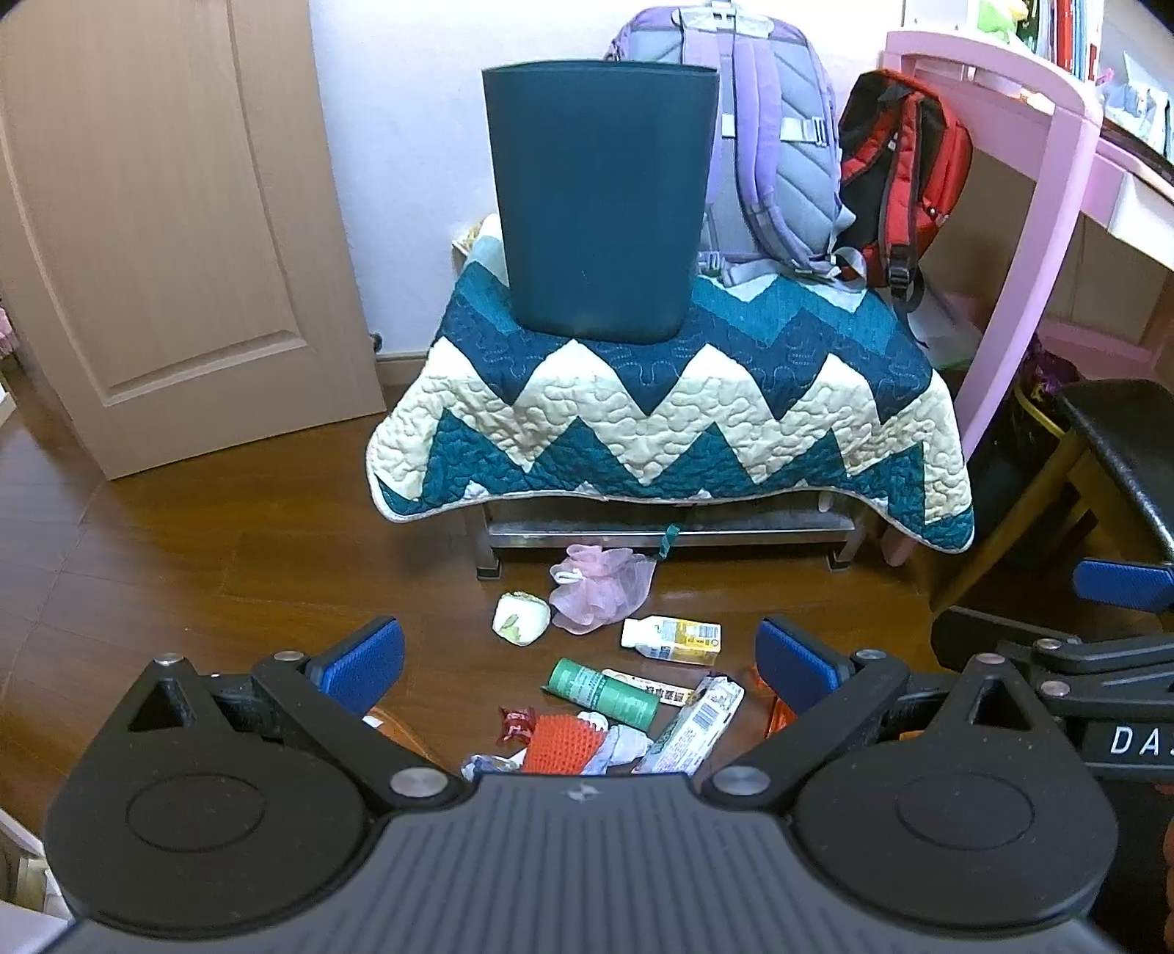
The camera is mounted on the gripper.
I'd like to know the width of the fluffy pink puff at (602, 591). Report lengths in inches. The fluffy pink puff at (602, 591) is roughly 4.8 in across.
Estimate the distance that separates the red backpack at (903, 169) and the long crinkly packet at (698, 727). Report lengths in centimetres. Between the red backpack at (903, 169) and the long crinkly packet at (698, 727), the distance is 78.9 cm.
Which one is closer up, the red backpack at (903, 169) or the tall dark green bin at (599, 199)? Depth-wise, of the red backpack at (903, 169) and the tall dark green bin at (599, 199), the nearer is the tall dark green bin.
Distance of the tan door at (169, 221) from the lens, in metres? Looking through the camera, the tan door at (169, 221) is about 0.649 m away.
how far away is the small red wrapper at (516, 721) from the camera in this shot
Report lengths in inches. The distance from the camera to the small red wrapper at (516, 721) is 25.0 in.
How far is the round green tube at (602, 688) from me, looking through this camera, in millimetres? Seen from the camera, the round green tube at (602, 688) lies at a depth of 649 mm.
